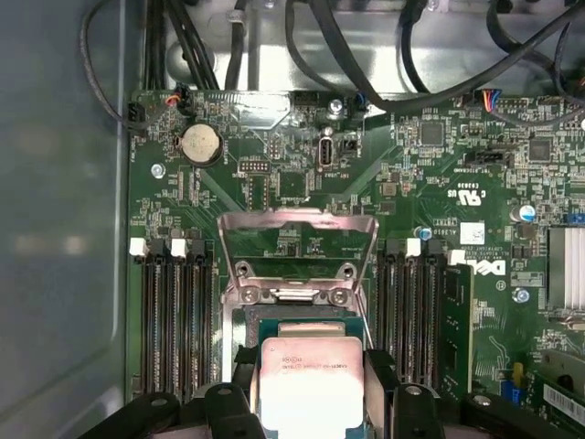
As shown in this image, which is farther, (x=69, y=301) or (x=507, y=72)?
(x=507, y=72)

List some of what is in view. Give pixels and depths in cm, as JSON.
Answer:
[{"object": "cpu", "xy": [311, 384], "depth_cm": 14.4}]

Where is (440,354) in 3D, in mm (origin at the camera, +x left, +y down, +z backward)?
(-77, 68, -188)

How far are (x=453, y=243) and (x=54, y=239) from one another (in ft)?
0.62

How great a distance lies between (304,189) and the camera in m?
0.20

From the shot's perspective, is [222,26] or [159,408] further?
[222,26]

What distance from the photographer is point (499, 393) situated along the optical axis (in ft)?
0.64

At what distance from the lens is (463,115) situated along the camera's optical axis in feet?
0.64

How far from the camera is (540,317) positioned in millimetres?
193

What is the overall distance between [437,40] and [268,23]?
9.9 cm

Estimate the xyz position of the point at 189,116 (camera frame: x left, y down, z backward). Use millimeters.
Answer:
(56, -58, -195)

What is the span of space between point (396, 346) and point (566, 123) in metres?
0.15

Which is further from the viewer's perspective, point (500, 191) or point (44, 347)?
point (500, 191)

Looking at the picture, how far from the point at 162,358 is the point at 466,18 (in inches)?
10.13

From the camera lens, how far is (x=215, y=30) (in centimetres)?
21.2

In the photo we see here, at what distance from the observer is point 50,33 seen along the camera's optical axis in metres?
0.14

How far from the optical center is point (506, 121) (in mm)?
178

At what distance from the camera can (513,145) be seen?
0.627 feet
